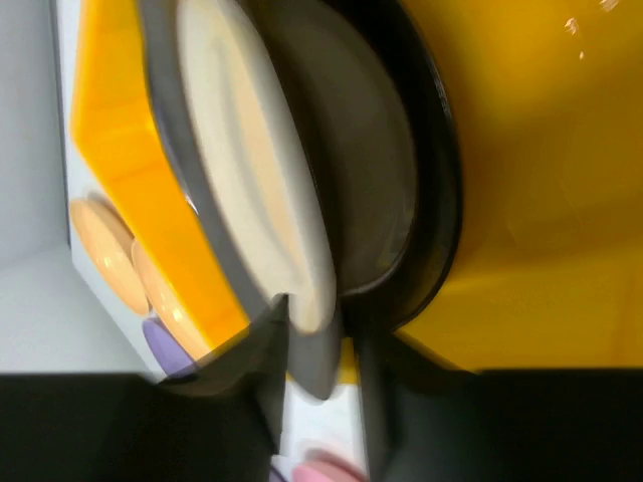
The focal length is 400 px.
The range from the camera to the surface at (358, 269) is 165 mm.
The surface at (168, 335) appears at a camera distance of 595 mm.
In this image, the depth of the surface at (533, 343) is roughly 194 mm.
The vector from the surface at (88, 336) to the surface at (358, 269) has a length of 1056 mm.
